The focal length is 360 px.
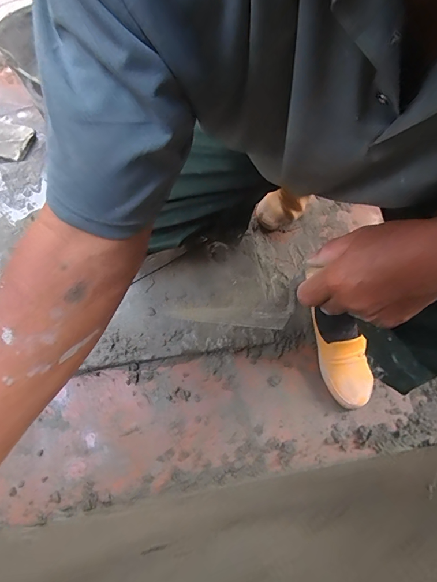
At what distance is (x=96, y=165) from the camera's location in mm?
218

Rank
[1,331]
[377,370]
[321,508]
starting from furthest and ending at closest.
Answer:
[377,370], [321,508], [1,331]

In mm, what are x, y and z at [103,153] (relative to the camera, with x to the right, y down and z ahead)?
(-69, -82, 214)

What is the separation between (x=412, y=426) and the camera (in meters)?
0.69

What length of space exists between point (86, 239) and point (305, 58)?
0.19 metres

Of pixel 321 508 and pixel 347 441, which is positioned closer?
pixel 321 508

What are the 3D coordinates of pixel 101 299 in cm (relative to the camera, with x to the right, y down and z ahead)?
(-9.5, 0.7, 28.9)

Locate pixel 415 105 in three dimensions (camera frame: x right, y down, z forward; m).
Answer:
(0.120, -0.114, 0.232)

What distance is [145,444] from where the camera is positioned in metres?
0.65

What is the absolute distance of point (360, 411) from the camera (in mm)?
693

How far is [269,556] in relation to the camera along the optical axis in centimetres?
31.2

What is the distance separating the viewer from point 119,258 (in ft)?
0.94

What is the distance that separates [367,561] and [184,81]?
13.69 inches

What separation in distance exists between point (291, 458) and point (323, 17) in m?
0.64

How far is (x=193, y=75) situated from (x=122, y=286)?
0.17 metres

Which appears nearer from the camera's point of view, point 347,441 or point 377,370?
point 377,370

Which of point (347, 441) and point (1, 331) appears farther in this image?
point (347, 441)

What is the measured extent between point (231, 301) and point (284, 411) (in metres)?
0.23

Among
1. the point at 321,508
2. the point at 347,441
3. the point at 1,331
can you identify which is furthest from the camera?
the point at 347,441

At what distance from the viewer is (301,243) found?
815 millimetres

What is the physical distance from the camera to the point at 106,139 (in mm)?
210

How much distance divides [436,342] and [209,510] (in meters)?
0.36

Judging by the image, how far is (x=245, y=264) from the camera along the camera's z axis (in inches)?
30.19
